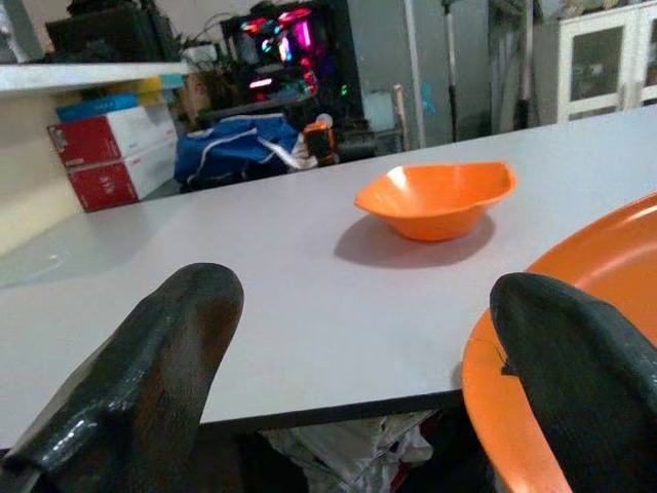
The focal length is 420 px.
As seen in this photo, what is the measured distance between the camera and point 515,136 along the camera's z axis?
33.82 inches

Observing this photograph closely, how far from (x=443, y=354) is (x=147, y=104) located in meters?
1.077

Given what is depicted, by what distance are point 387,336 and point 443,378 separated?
6.5cm

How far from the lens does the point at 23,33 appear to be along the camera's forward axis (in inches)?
37.29

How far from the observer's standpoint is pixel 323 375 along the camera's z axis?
0.315 m

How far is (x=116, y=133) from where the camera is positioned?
0.954 meters

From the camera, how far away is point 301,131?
120.8 cm

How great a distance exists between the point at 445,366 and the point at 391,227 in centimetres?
27.0

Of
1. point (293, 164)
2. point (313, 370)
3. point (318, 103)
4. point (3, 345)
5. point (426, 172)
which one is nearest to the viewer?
point (313, 370)

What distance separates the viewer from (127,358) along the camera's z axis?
0.063 meters

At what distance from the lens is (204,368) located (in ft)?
0.274

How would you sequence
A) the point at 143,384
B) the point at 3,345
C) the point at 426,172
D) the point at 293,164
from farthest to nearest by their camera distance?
the point at 293,164, the point at 426,172, the point at 3,345, the point at 143,384

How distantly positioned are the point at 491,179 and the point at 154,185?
2.842ft

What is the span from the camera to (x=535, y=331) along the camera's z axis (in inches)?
3.33

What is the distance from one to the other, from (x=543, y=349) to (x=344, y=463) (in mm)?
787

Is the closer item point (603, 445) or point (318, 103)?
point (603, 445)

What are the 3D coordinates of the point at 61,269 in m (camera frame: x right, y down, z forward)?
(-0.427, 0.041, 0.650)

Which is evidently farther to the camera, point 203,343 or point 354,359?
point 354,359

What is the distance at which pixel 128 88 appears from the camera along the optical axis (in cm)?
106.6

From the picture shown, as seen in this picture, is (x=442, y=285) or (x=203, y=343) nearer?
(x=203, y=343)

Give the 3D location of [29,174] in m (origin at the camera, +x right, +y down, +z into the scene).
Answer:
(-0.645, -0.147, 0.879)

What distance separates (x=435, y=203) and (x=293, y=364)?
327 millimetres

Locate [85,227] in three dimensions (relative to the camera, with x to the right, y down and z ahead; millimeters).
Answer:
(-508, -33, 851)
